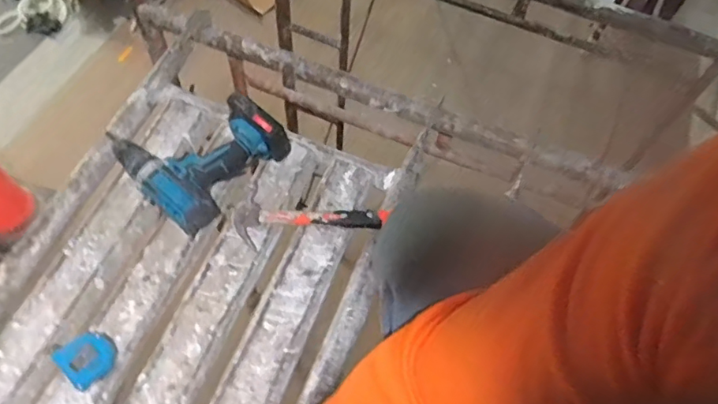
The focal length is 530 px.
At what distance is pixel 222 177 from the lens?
2.677 feet

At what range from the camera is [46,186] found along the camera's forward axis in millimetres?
2500

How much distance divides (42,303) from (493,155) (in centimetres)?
74.2

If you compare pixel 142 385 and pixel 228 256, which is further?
pixel 228 256

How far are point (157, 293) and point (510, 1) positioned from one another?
91.8cm

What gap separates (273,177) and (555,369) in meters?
0.650

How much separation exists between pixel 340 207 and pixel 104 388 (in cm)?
40.0

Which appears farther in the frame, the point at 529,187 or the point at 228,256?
the point at 529,187

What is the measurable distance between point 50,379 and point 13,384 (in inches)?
1.68

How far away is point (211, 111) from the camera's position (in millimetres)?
883

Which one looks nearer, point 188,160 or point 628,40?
point 188,160

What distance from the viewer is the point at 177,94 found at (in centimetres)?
89.1

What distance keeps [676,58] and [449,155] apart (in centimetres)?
51.7

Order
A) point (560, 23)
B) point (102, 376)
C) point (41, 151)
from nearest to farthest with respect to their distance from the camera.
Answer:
point (102, 376)
point (560, 23)
point (41, 151)

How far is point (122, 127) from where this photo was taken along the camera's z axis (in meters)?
0.854

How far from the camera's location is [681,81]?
3.860 ft

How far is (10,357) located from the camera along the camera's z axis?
692 millimetres

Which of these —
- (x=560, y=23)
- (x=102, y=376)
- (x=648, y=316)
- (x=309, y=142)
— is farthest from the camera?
(x=560, y=23)

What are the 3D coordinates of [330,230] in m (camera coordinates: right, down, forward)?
(-0.043, 0.042, 0.795)

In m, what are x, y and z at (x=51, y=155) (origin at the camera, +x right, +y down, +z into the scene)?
(-1.444, -0.217, 2.510)

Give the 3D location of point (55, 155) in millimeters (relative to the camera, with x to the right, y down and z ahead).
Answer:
(-1430, -221, 2517)

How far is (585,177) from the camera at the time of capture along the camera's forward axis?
0.873m

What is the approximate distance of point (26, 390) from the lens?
2.243 feet
